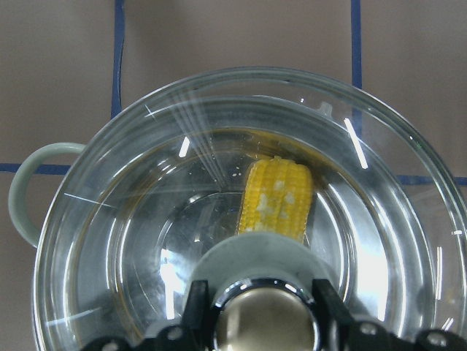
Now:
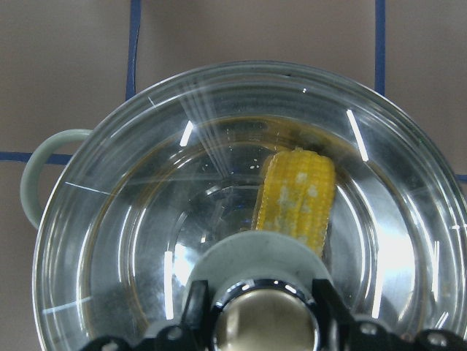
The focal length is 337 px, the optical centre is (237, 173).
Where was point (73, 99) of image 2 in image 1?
[60, 112]
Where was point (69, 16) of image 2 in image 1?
[55, 32]
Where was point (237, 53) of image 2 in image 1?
[219, 64]
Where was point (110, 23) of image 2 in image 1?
[95, 37]
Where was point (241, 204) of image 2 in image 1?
[224, 211]
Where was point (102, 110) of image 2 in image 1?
[89, 122]
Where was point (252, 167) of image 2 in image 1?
[234, 174]
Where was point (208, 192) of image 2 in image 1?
[191, 200]
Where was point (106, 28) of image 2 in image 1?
[91, 42]
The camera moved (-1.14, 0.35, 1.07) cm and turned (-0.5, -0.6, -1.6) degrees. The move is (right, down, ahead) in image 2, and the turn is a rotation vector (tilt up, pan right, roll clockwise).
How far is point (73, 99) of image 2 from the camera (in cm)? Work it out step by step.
Same point in image 1: (60, 112)
Lens distortion: small
Corrected for the turn = (60, 112) rotated by (0.5, 0.6, 1.6) degrees = (66, 104)
Parallax in x = 66 - 73 = -7 px, too small to triangulate
Depth by eye ≈ 32.2 cm
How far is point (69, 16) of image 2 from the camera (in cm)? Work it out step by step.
Same point in image 1: (55, 32)
Lens distortion: small
Corrected for the turn = (55, 32) rotated by (0.5, 0.6, 1.6) degrees = (63, 24)
Parallax in y = 24 - 16 = 8 px, too small to triangulate
Depth by eye ≈ 32.4 cm
